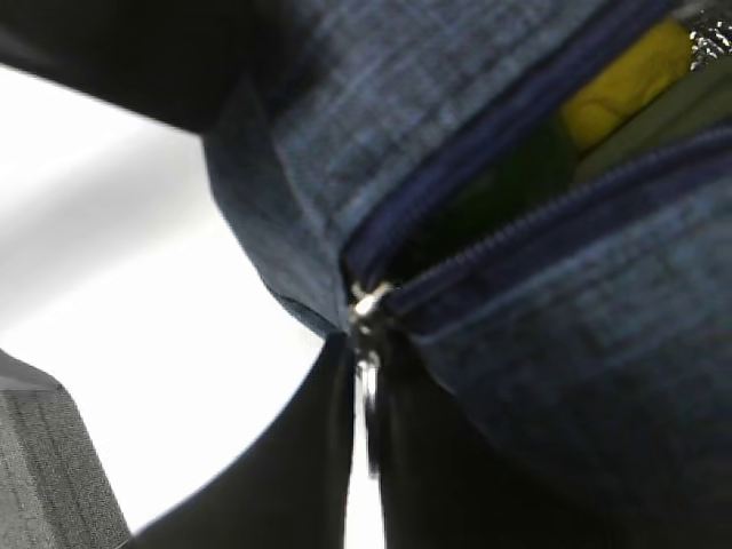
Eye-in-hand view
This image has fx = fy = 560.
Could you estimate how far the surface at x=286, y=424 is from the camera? Approximately 0.082 m.
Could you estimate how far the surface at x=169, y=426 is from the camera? Approximately 0.239 m.
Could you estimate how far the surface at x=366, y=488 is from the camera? Approximately 0.215 m.
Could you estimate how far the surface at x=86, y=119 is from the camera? Approximately 0.317 m.
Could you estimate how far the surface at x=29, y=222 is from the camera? Approximately 0.297 m.
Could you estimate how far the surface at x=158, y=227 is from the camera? Approximately 0.280 m.
